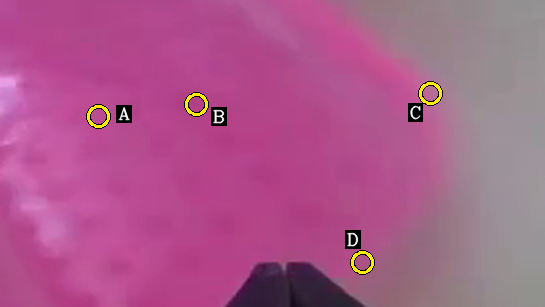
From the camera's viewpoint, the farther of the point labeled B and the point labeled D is the point labeled B.
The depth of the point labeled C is 17.0 centimeters.
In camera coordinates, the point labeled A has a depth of 20.6 centimeters.
